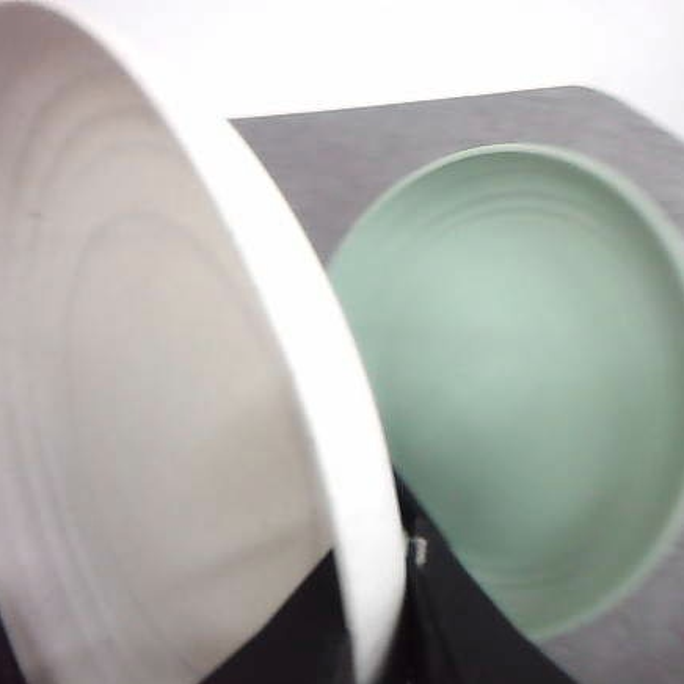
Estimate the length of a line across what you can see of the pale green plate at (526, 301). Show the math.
True span ≈ 18.9 cm
Edges: (473, 149), (622, 595)
Span in the image = √((622 − 473)² + (595 − 149)²) = 470 px
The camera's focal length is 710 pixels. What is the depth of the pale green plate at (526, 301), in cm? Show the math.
Depth = focal length × true span ÷ span in the image = 710 × 18.9 ÷ 470 = 28.6 cm
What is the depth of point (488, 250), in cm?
32.0
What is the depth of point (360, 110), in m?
0.70
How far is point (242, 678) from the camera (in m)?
0.08
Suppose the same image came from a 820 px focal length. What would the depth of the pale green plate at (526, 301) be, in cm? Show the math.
Depth = focal length × true span ÷ span in the image = 820 × 18.9 ÷ 470 = 33.0 cm
